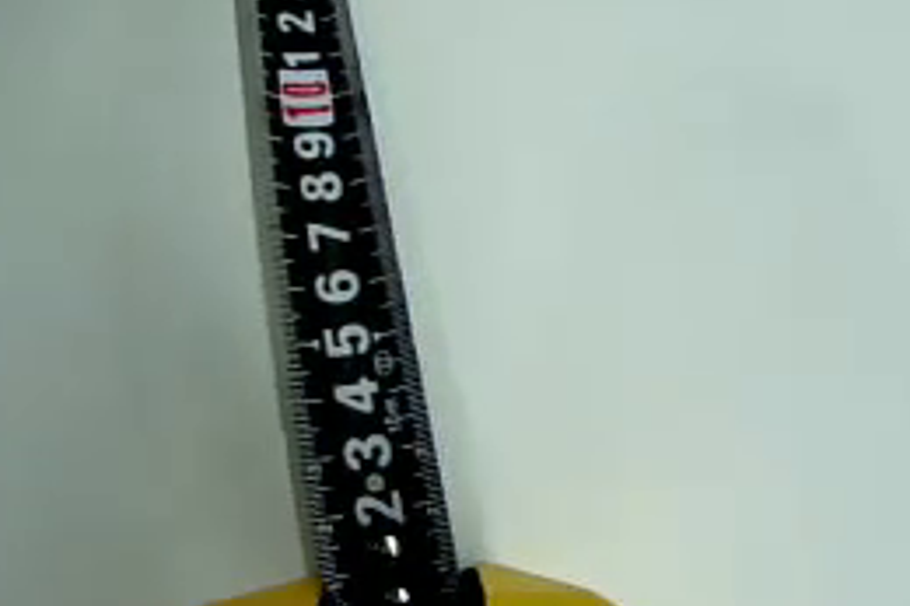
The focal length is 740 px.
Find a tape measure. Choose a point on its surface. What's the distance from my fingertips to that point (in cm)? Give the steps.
Where the fingertips would meet: pixel (433, 570), depth ≈ 12.5 cm
Tape measure: pixel (355, 415), depth ≈ 12.4 cm
Ahead = object depth − fingertip depth = 12.4 − 12.5 = -0.1 cm
Right of the fingertips ≈ -1.4 cm
Down from the fingertips ≈ -3.0 cm
Total distance = √(ahead² + right² + down²) = √((-0.1)² + (-1.4)² + (-3.0)²) = 3.3 cm
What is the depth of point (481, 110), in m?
0.156
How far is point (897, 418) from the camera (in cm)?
12.9
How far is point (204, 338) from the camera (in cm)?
14.2
